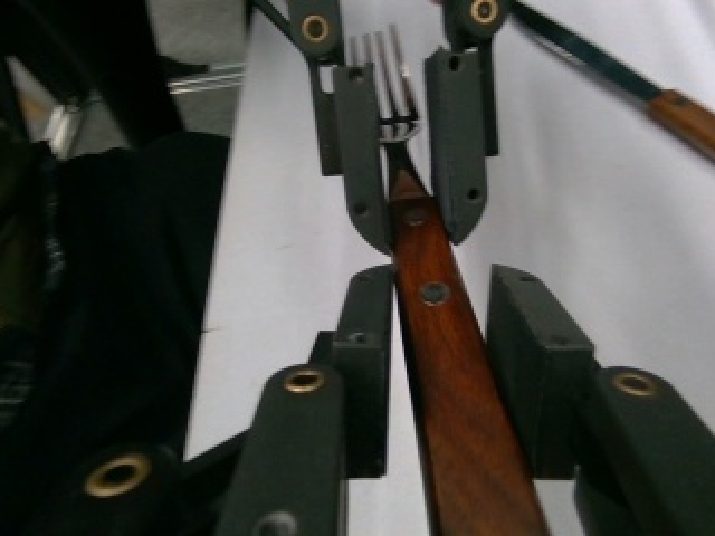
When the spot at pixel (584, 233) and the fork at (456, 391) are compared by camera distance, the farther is the spot at pixel (584, 233).
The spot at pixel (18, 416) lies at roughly 25.5 centimeters from the camera.
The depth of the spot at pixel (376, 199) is 10.9 centimeters.
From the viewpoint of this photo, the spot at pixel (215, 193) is 31.0 centimeters away.
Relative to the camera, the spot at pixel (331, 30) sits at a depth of 10.3 centimeters.
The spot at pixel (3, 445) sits 24.9 centimeters from the camera.
